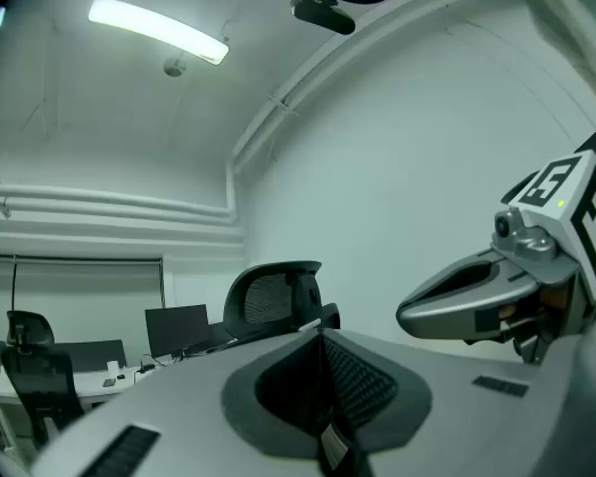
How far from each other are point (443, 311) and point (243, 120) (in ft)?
8.501

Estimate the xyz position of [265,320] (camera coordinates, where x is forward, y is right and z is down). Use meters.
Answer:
(0.395, -0.082, 0.200)

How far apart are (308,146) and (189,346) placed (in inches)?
87.41

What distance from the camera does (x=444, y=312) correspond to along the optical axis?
74mm

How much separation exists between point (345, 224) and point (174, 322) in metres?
1.721

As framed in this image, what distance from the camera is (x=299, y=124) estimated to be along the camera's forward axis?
168.0 cm

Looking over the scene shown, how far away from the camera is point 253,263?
216.4 cm

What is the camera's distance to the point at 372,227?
3.597ft

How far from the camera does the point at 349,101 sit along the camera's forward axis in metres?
1.237

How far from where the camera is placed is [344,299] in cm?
121.8

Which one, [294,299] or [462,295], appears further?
[294,299]

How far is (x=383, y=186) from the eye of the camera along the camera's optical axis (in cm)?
104.4

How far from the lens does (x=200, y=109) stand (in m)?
1.654

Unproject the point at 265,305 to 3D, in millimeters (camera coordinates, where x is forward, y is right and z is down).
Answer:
(398, -80, 162)

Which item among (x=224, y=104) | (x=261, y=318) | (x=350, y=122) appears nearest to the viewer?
(x=261, y=318)

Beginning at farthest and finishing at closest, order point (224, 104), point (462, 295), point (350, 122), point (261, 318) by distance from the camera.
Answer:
1. point (224, 104)
2. point (350, 122)
3. point (261, 318)
4. point (462, 295)

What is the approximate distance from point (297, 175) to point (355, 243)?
0.914 metres

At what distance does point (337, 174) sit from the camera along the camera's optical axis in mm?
1322

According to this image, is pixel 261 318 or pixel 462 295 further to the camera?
pixel 261 318

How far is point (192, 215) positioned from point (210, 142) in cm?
121.6

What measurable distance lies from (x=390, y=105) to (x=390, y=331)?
5.360 ft

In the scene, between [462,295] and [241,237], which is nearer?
[462,295]

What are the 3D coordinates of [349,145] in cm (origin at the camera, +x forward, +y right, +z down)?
(124.2, 40.2, -75.7)
